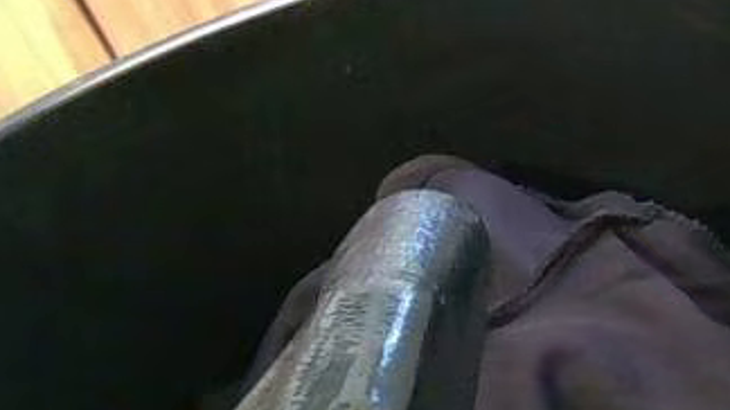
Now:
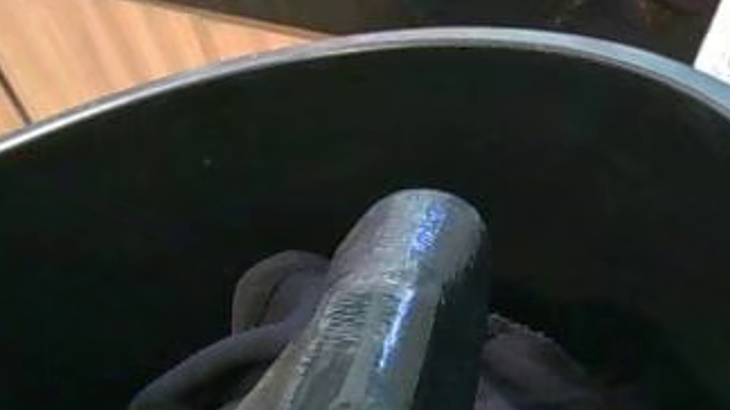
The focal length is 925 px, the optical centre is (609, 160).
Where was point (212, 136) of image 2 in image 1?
[352, 40]
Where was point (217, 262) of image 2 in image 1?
[353, 168]
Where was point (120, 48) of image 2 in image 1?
out of view
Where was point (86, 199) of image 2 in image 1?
[232, 102]
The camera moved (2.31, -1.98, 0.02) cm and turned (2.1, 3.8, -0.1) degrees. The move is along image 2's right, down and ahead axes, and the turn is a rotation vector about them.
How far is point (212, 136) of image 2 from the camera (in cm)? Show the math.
Same point in image 1: (352, 40)
Lens distortion: small
Corrected for the turn = (352, 40) rotated by (-2.1, -3.8, 0.1) degrees = (286, 72)
Parallax in x = 286 − 212 = 74 px
Pixels from centre = 286 − 609 = -323 px
Depth = (focal length × move right − pixels from centre × move ahead) ÷ parallax = (925 × 2.31 − (-323) × 0.02) ÷ 74 = (2136.75 − (-6.46)) ÷ 74 = 2143.21 ÷ 74 = 29.0 cm
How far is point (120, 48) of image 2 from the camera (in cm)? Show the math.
Same point in image 1: out of view, so can't triangulate
Depth by eye ≈ 91.5 cm
